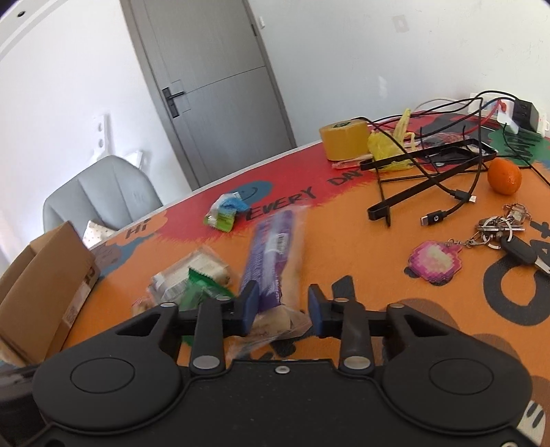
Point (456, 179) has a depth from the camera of 23.7cm.
